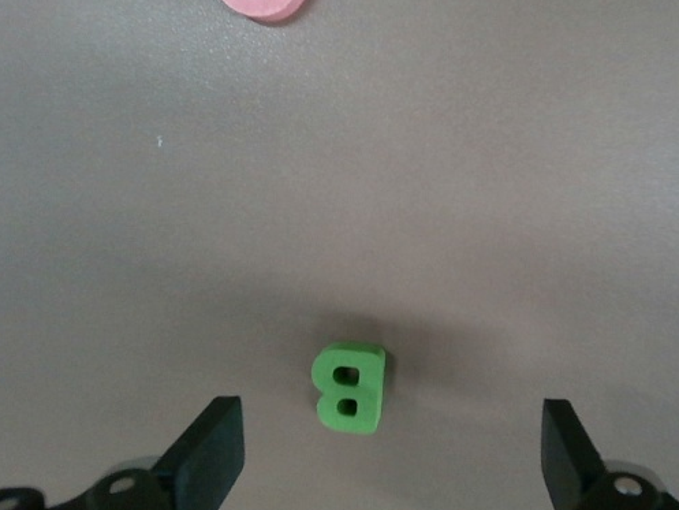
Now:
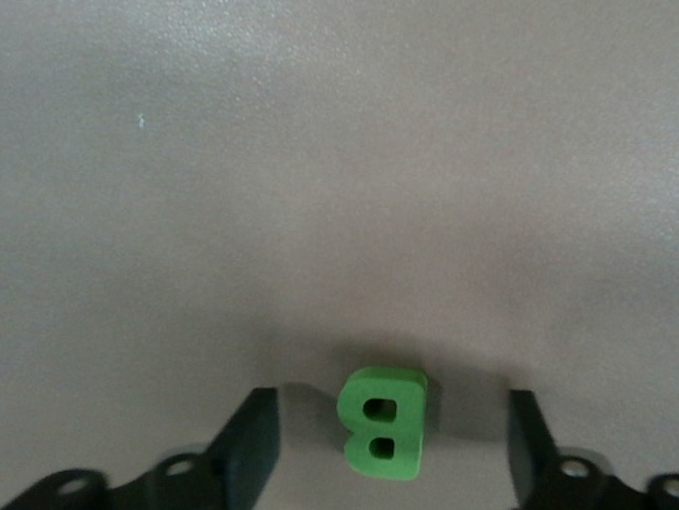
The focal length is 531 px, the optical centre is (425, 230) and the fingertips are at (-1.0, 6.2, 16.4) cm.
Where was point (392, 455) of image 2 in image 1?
[355, 413]
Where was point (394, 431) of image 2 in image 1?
[357, 393]
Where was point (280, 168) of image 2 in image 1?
[269, 181]
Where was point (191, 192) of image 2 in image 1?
[198, 198]
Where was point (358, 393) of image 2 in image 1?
[329, 362]
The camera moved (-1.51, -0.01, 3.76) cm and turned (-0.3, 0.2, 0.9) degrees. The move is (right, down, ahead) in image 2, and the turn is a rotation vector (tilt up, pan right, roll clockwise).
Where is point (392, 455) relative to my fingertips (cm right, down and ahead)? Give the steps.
Same point in image 1: (355, 413)
Lens distortion: small
Without the rotation = (355, 413) rotated by (0.3, -0.2, -0.9) degrees = (356, 411)
Disparity in y = 411 - 455 = -44 px
Pixels from centre = 411 - 230 = 181 px
Depth = (focal length * move down - pixels from centre * move ahead) / disparity = (531 * (-0.01) - 181 * 3.76) / (-44) = (-5.31 - 680.56) / (-44) = -685.87 / (-44) = 15.6 cm
Right of the camera = (x - centre x) * depth / focal length = (392 - 425) * 15.6 / 531 = -1.0 cm
Down from the camera = (y - centre y) * depth / focal length = (455 - 230) * 15.6 / 531 = 6.6 cm
Offset = (right, down, depth) - fingertips = (-1.0, 6.6, 15.6) - (-1.0, 6.2, 16.4) = (0.0, 0.4, -0.8) cm
Between the fingers? yes
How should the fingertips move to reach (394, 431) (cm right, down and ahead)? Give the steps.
Same point in image 1: (357, 393)
Lens distortion: small
Without the rotation = (357, 393) rotated by (0.3, -0.2, -0.9) degrees = (358, 391)
Disparity in y = 391 - 431 = -40 px
Pixels from centre = 391 - 230 = 161 px
Depth = (focal length * move down - pixels from centre * move ahead) / disparity = (531 * (-0.01) - 161 * 3.76) / (-40) = (-5.31 - 605.36) / (-40) = -610.67 / (-40) = 15.3 cm
Right of the camera = (x - centre x) * depth / focal length = (394 - 425) * 15.3 / 531 = -0.9 cm
Down from the camera = (y - centre y) * depth / focal length = (431 - 230) * 15.3 / 531 = 5.8 cm
Offset = (right, down, depth) - fingertips = (-0.9, 5.8, 15.3) - (-1.0, 6.2, 16.4) = (0.1, -0.4, -1.1) cm
Between the fingers? yes
